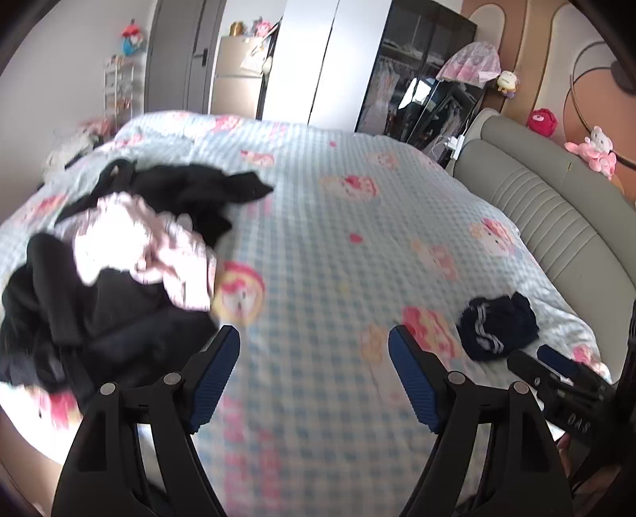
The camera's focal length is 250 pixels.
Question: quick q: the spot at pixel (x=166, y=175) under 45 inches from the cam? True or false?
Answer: True.

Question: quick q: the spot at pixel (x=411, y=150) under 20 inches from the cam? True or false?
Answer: False.

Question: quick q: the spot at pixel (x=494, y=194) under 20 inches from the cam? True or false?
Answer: False.

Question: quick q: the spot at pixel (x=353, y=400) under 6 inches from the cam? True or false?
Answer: False.

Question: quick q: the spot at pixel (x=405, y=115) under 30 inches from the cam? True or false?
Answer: False.

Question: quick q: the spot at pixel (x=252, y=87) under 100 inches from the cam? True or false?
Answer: True.

